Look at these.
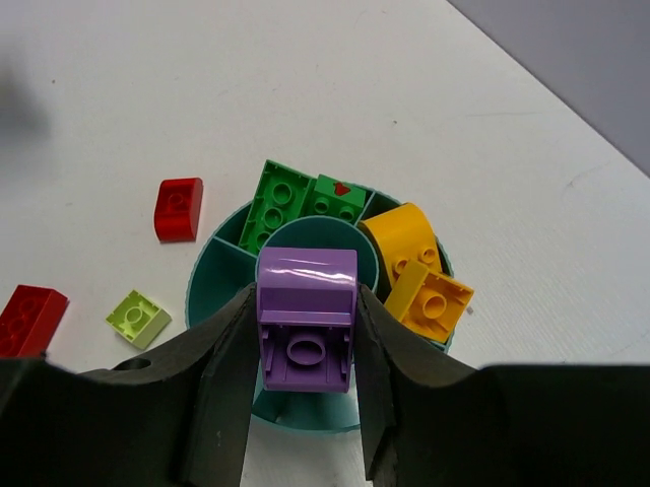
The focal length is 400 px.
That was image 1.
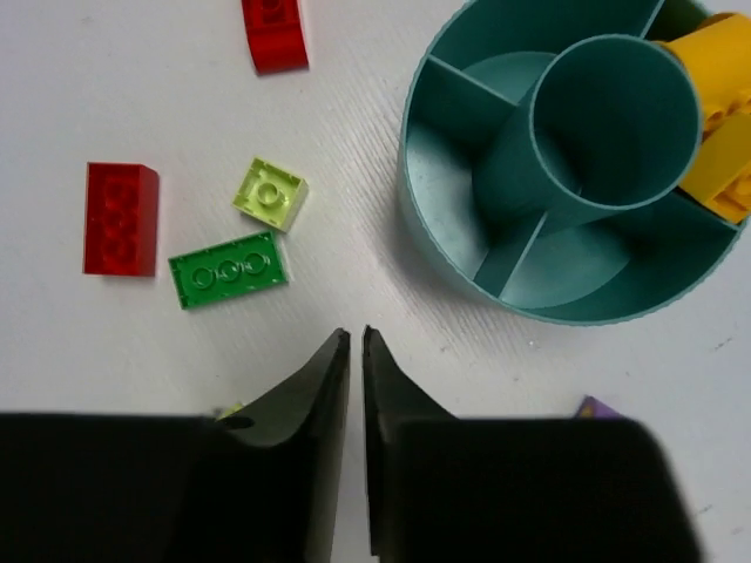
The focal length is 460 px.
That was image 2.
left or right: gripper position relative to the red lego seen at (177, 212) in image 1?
right
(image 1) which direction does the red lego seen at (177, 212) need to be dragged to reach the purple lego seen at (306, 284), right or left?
right
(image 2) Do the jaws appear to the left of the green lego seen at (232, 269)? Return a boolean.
false
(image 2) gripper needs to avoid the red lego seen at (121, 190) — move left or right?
right
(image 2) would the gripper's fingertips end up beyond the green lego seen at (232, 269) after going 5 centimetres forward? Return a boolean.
false
